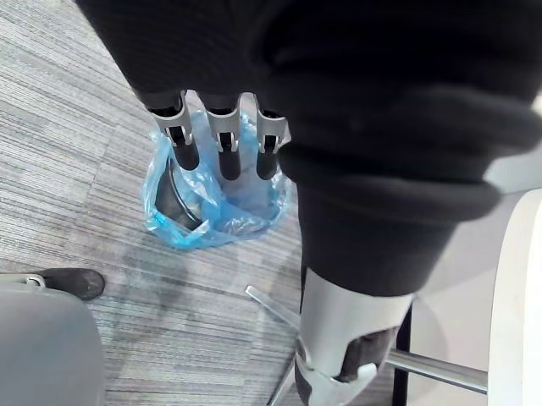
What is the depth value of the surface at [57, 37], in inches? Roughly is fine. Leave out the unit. 21
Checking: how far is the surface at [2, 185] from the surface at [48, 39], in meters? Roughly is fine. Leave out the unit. 0.32
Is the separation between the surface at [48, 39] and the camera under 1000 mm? yes
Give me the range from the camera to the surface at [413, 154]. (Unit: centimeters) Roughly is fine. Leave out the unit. 5
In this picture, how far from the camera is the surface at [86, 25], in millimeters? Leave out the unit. 566
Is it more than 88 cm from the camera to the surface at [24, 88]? no
